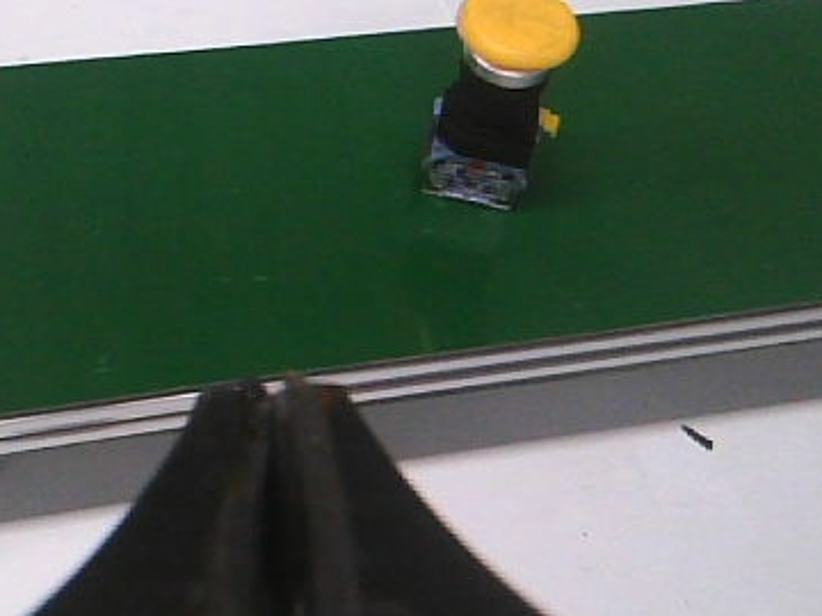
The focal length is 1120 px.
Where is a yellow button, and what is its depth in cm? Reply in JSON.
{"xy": [519, 26], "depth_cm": 34.3}
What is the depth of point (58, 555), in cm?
37.4
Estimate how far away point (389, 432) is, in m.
0.411
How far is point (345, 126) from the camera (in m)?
0.411
